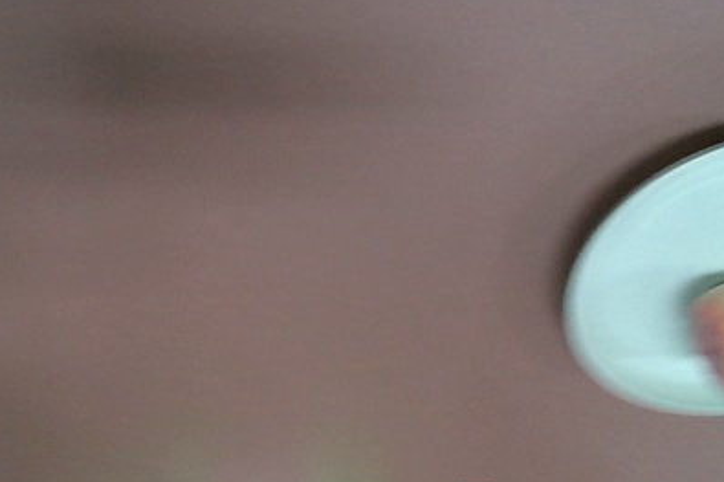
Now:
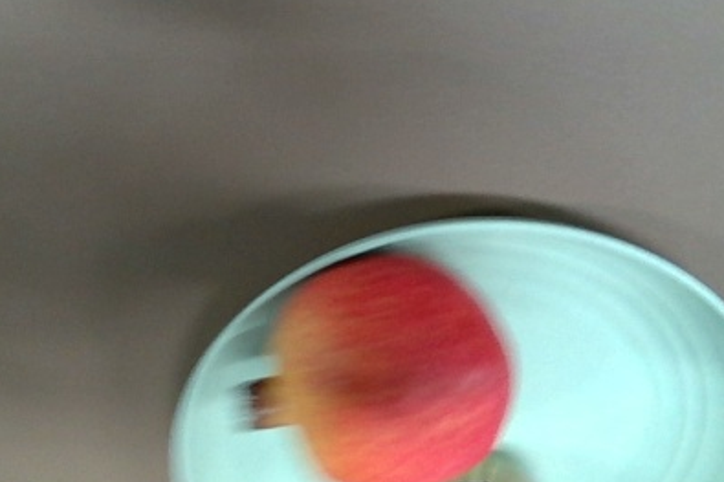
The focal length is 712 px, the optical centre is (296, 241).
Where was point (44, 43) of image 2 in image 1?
[538, 47]
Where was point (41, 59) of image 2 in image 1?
[533, 56]
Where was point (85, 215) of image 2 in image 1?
[537, 145]
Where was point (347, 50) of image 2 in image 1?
[720, 38]
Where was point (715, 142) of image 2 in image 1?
out of view
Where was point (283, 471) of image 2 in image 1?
[631, 298]
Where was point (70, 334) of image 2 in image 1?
[508, 219]
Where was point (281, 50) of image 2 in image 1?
[680, 41]
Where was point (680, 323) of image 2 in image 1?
out of view
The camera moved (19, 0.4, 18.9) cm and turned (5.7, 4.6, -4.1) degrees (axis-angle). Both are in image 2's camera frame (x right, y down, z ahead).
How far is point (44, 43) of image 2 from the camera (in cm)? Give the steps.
In image 1: (538, 47)
Lens distortion: small
Corrected for the turn = (538, 47) rotated by (-5.7, -4.6, 4.1) degrees = (482, 140)
Disparity in x = 482 - 44 = 438 px
Pixels from centre = 482 - 296 = 186 px
Depth = (focal length * move right - pixels from centre * move ahead) / disparity = (712 * 19 - 186 * 18.9) / 438 = (13528 - 3515.4) / 438 = 10012.6 / 438 = 22.9 cm
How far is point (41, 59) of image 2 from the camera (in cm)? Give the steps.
In image 1: (533, 56)
Lens distortion: small
Corrected for the turn = (533, 56) rotated by (-5.7, -4.6, 4.1) degrees = (477, 148)
Disparity in x = 477 - 41 = 436 px
Pixels from centre = 477 - 296 = 181 px
Depth = (focal length * move right - pixels from centre * move ahead) / disparity = (712 * 19 - 181 * 18.9) / 436 = (13528 - 3420.9) / 436 = 10107.1 / 436 = 23.2 cm
